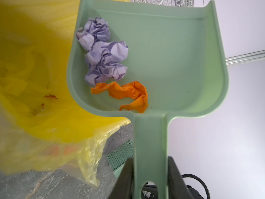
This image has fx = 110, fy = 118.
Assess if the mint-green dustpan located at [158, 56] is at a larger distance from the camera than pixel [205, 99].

Yep.

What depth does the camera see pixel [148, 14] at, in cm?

13.5 centimetres.

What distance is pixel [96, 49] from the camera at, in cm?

12.5 centimetres.

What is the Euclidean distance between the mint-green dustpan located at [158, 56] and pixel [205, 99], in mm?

67 millimetres.

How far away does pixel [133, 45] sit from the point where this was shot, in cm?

13.4 centimetres.

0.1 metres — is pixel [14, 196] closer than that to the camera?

Nope.

